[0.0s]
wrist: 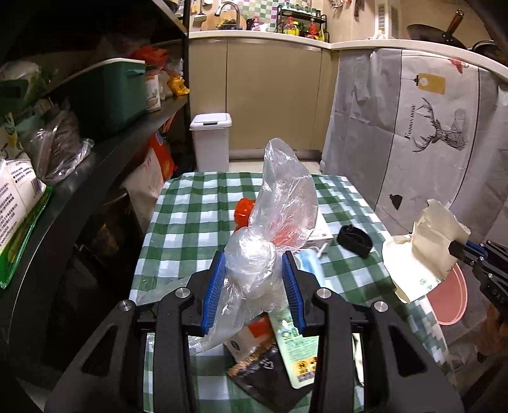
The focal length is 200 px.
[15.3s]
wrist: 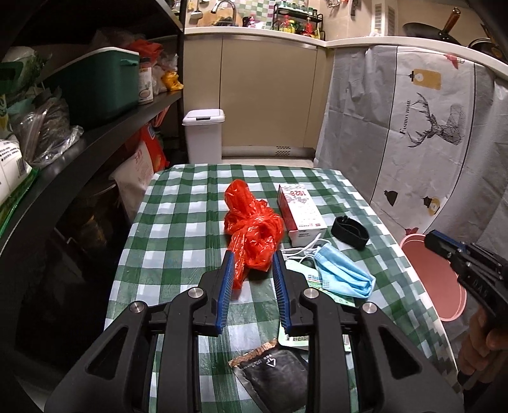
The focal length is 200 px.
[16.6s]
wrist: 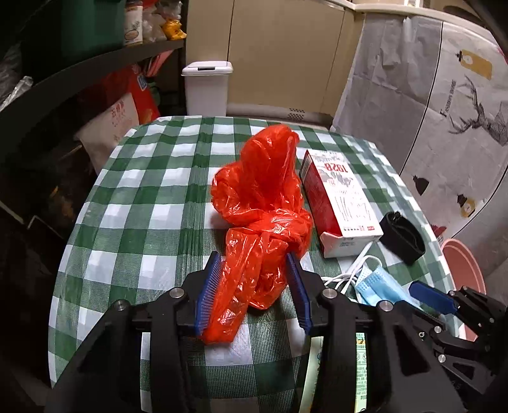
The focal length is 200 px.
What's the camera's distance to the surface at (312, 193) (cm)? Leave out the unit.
20.0
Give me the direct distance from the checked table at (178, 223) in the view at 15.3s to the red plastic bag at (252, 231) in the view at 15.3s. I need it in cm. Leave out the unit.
14.8
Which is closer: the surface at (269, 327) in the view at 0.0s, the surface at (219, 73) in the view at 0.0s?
surface at (269, 327) in the view at 0.0s
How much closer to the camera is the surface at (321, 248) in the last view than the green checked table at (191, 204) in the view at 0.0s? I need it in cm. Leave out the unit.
21.7
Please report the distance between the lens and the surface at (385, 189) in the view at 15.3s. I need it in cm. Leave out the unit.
62.0
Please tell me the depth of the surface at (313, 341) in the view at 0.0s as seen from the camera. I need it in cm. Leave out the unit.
16.2
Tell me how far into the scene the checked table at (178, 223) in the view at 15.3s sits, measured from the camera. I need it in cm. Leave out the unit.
30.9
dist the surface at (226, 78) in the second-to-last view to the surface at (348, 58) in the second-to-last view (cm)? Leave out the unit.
65.5
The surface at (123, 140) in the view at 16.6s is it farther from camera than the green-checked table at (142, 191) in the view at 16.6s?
Yes.
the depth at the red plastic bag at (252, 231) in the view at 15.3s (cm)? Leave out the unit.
23.0
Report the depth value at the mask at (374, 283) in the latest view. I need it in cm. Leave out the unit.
12.4
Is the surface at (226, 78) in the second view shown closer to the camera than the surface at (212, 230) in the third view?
No.
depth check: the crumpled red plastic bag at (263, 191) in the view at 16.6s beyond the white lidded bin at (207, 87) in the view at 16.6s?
No.
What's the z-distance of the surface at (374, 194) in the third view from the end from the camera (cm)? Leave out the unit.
71.8
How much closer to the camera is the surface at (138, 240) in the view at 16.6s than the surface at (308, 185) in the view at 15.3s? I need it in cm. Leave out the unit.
27.7
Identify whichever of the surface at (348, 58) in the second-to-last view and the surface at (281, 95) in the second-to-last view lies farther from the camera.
surface at (281, 95) in the second-to-last view
